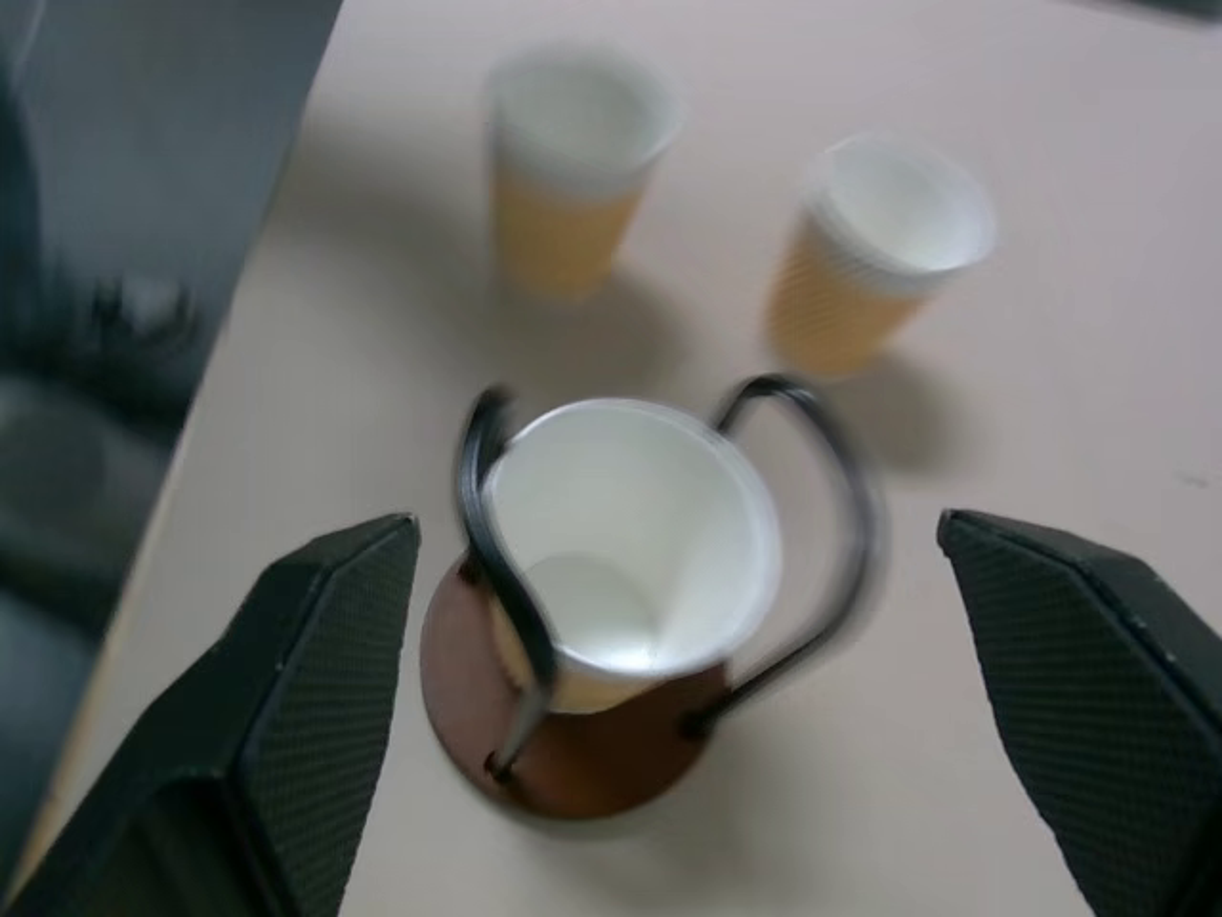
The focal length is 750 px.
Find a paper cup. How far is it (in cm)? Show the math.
Pixel: (898, 218)
Endpoints: (806, 190), (915, 310)
Apparent size = √((915 − 806)² + (310 − 190)²) = 162 px
Actual size ≈ 6.7 cm
Depth = focal length × actual size ÷ apparent size = 750 × 6.7 ÷ 162 = 31.0 cm
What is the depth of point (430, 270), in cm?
34.0
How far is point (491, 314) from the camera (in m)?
0.334
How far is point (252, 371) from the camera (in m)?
0.296
